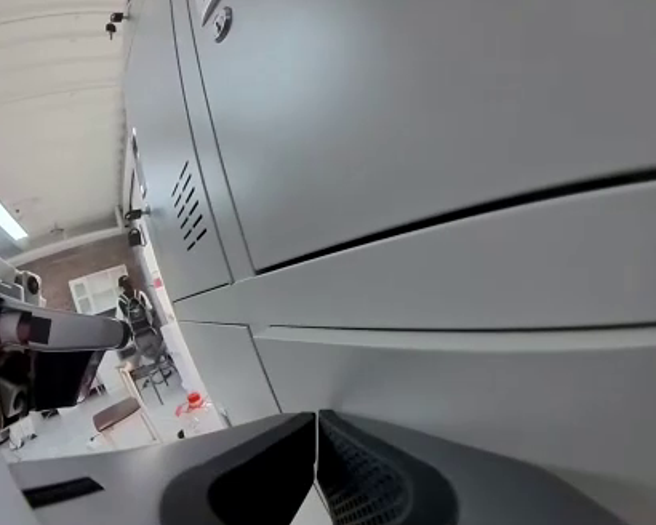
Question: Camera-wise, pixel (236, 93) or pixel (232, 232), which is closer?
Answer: Pixel (236, 93)

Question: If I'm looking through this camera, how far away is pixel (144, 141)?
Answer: ~9.8 in

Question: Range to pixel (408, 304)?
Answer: ~2.8 in

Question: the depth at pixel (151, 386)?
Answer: ~87.3 in

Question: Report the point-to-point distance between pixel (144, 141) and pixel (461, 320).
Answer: ~14.6 in

